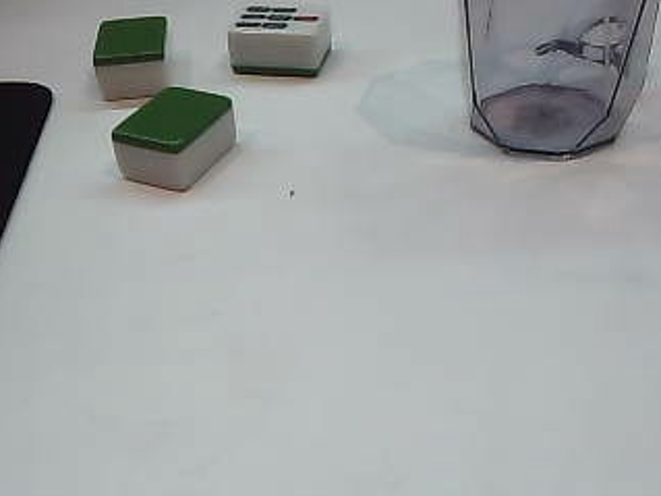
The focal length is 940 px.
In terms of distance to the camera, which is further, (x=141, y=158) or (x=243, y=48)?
(x=243, y=48)

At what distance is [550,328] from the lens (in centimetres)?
30.1

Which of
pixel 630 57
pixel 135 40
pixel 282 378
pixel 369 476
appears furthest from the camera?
pixel 135 40

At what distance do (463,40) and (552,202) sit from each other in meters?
0.075

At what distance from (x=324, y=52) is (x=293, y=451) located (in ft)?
0.807

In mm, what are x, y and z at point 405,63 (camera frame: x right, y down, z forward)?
(36, -89, 460)

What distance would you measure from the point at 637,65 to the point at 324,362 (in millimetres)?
178

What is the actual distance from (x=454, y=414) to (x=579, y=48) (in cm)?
15.6

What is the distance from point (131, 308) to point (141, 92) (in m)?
0.159

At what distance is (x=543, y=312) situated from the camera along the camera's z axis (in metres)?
0.308

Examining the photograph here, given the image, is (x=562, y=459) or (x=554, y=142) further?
(x=554, y=142)

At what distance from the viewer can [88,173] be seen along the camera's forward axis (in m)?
0.394

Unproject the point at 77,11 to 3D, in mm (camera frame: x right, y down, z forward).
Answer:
(-144, -134, 538)

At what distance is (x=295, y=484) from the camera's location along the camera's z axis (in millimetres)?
255

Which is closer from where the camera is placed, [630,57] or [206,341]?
[206,341]

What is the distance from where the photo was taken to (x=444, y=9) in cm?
51.1

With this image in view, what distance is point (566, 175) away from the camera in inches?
14.68

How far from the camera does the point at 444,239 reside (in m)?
0.343

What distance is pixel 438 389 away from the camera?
11.09 inches

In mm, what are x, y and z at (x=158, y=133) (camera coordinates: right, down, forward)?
(-68, -45, 373)

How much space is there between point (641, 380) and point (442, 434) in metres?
0.063

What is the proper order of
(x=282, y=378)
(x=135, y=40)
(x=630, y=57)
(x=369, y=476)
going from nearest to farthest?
(x=369, y=476)
(x=282, y=378)
(x=630, y=57)
(x=135, y=40)

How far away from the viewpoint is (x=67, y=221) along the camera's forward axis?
365mm
